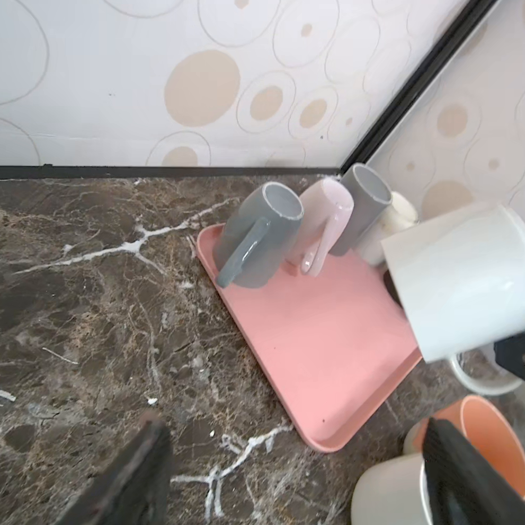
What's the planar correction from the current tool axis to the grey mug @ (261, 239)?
To center the grey mug @ (261, 239) on the tool axis, the gripper moves 1.3 inches left and 3.1 inches down.
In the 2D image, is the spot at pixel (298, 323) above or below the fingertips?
In the 2D image, the spot at pixel (298, 323) is above the fingertips.
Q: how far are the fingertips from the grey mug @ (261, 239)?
11.1 inches from the fingertips.
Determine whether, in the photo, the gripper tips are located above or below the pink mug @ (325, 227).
The gripper tips appear below the pink mug @ (325, 227) in the photo.
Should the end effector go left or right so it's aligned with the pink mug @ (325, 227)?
The pink mug @ (325, 227)? right.
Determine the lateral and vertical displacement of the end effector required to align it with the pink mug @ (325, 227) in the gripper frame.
The gripper should go 1.5 inches right and 4.0 inches down.
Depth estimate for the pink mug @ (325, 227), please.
About 17.6 inches.
